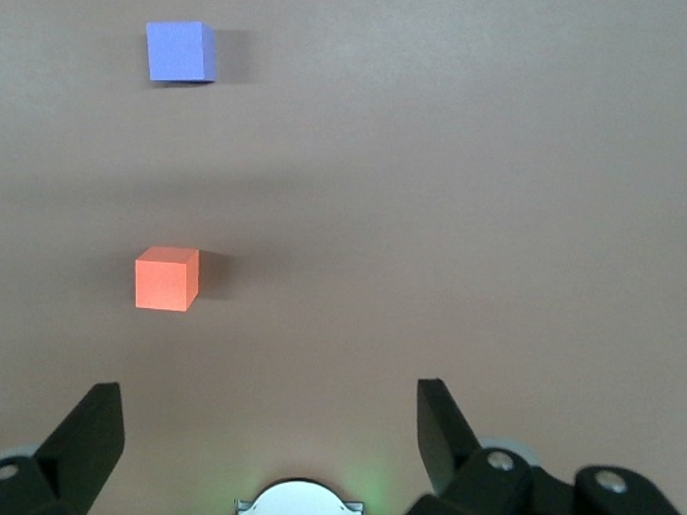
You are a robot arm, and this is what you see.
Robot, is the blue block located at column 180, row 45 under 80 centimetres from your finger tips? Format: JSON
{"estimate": true}

